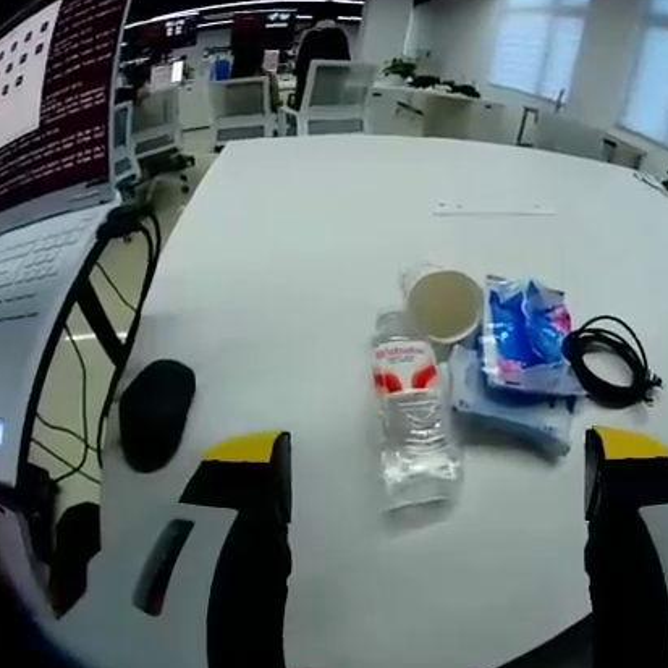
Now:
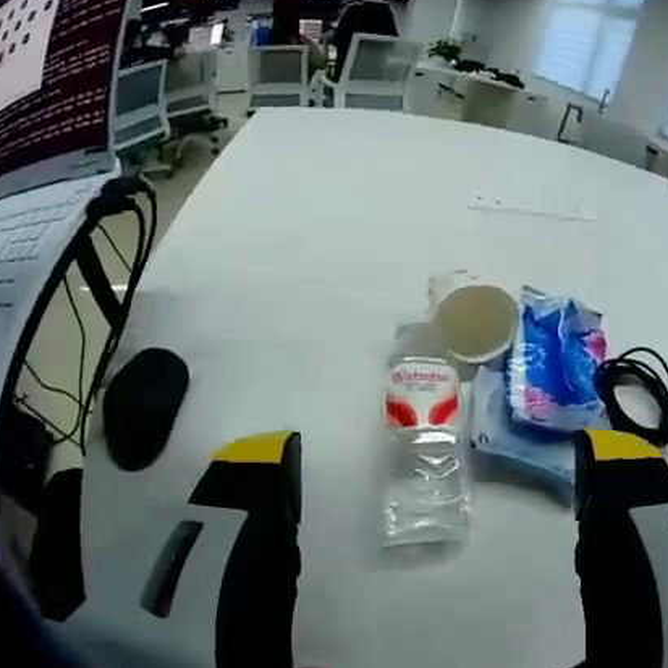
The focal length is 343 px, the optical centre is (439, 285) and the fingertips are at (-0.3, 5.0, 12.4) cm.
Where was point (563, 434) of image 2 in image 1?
[538, 396]
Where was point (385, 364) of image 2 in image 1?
[369, 348]
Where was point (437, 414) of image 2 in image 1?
[418, 380]
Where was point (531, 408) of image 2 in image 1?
[504, 375]
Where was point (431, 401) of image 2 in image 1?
[411, 369]
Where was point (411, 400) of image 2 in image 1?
[394, 370]
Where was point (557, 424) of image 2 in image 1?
[530, 387]
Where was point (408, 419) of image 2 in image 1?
[394, 386]
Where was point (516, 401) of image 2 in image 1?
[490, 371]
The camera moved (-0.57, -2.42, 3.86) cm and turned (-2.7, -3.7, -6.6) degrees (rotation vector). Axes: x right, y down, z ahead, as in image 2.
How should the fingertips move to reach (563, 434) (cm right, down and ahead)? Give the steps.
Match in image 1: (538, 396)
Lens distortion: too large to triangulate
Depth ≈ 24.4 cm
Right of the camera ≈ 10.0 cm
Down from the camera ≈ 12.0 cm
From the fingertips = (right, down, depth) − fingertips = (10.0, 12.0, 24.4) − (-0.3, 5.0, 12.4) = (10.3, 7.0, 12.0) cm
Is that point where the fingertips would close? no
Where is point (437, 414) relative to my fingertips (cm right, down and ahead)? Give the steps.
Match in image 1: (418, 380)
Lens distortion: too large to triangulate
Depth ≈ 19.3 cm
Right of the camera ≈ -0.1 cm
Down from the camera ≈ 7.7 cm
From the fingertips = (right, down, depth) − fingertips = (-0.1, 7.7, 19.3) − (-0.3, 5.0, 12.4) = (0.2, 2.7, 6.9) cm
Is that point where the fingertips would close? no
